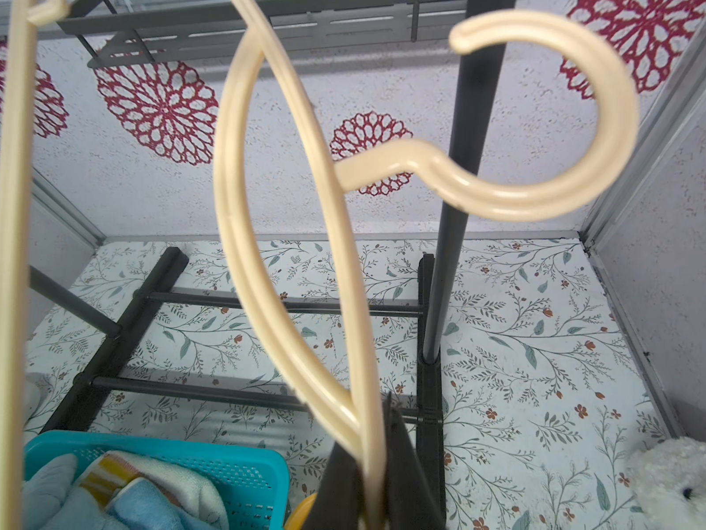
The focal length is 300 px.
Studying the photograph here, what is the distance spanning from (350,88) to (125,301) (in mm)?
617

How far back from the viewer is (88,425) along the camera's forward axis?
52.3 cm

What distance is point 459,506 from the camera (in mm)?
377

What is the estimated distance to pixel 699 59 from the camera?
1.154 feet

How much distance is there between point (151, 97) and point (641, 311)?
0.916m

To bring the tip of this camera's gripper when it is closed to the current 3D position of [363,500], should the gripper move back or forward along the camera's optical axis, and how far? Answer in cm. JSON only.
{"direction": "back", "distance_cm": 2.8}

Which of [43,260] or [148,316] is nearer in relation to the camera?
[148,316]

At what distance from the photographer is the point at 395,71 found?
451 mm

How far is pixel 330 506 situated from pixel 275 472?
34.0cm

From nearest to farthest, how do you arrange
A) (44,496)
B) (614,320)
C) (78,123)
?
(44,496) < (614,320) < (78,123)

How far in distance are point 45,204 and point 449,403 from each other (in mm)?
939

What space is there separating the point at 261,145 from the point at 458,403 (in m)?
0.543

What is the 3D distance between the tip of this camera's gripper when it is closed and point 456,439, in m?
0.399

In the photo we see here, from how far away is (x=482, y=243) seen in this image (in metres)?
0.614

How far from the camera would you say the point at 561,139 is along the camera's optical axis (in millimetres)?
485

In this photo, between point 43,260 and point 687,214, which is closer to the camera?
point 687,214

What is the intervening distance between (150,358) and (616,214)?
0.910 meters

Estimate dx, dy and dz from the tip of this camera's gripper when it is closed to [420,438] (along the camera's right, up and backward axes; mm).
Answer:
(87, -173, -309)

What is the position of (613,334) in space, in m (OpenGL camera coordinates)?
(0.434, -0.108, -0.462)

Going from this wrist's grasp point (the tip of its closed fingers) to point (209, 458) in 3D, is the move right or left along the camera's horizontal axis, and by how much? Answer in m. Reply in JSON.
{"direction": "left", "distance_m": 0.174}

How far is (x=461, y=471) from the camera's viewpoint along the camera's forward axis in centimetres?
39.7

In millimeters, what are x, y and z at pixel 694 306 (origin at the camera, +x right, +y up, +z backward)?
(492, -56, -389)

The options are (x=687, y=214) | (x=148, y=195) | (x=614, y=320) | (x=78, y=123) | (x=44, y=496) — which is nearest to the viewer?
(x=44, y=496)

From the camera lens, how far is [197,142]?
0.586 metres

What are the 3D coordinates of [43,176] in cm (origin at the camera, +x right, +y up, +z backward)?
(-67.4, 18.1, -69.6)

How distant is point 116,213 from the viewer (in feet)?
2.486

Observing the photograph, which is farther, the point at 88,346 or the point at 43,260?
the point at 43,260
